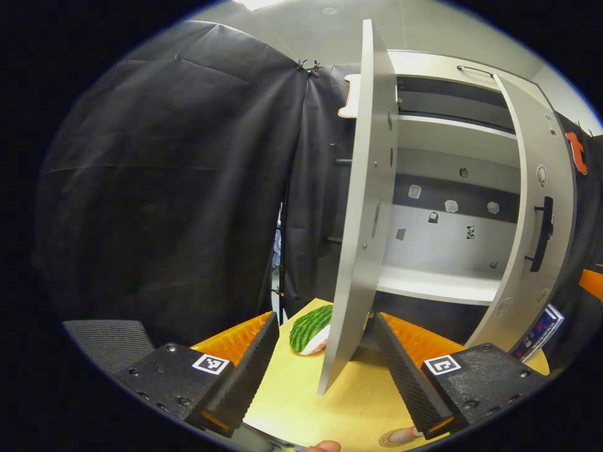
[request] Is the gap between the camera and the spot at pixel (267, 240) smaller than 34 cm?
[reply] no
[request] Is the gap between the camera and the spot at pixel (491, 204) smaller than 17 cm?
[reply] no
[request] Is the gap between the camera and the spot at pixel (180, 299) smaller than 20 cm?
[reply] no
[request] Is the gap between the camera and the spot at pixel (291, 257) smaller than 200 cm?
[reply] yes
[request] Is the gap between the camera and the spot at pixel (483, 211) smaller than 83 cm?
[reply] yes
